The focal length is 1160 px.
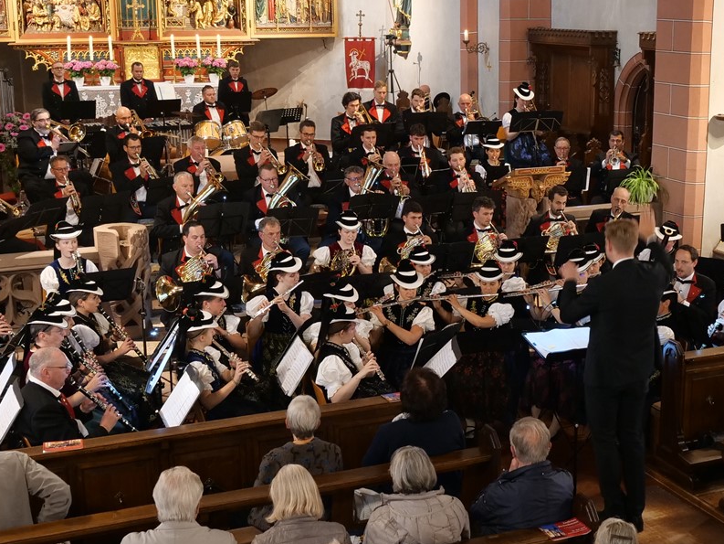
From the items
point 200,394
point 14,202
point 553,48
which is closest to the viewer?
point 200,394

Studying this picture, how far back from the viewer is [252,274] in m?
9.32

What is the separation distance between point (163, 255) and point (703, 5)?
20.1 feet

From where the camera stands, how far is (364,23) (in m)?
23.8

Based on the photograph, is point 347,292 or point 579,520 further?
point 347,292

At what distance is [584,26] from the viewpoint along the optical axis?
16.3 meters

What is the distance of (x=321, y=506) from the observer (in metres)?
4.96

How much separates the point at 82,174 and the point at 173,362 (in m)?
5.99

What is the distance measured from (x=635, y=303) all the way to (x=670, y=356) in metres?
1.83

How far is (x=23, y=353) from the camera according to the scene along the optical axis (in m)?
7.09

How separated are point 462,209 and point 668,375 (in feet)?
13.1

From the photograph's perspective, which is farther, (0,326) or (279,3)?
(279,3)

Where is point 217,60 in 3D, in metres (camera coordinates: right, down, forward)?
(-2.63, -3.89, 21.67)

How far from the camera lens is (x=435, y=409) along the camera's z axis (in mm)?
6109

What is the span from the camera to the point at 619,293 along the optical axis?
5.90 m

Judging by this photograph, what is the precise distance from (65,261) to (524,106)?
9200 millimetres

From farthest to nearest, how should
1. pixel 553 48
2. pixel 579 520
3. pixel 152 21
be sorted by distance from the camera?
pixel 152 21 > pixel 553 48 > pixel 579 520

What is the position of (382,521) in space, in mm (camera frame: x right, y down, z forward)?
(93, 1114, 5165)

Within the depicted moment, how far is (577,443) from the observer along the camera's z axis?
24.6 feet

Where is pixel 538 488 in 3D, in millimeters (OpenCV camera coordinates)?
(826, 1013, 5354)

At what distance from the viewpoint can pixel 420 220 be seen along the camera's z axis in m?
9.79

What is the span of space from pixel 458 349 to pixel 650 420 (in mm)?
1445
